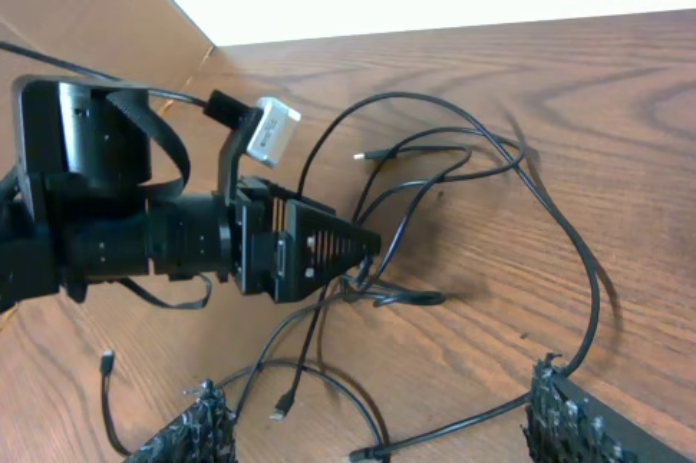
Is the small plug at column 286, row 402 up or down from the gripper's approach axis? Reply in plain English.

In the tool frame, pointing straight at the small plug at column 286, row 402 requires the gripper to move down.

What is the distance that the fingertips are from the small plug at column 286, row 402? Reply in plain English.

The distance from the fingertips to the small plug at column 286, row 402 is 12.5 inches.

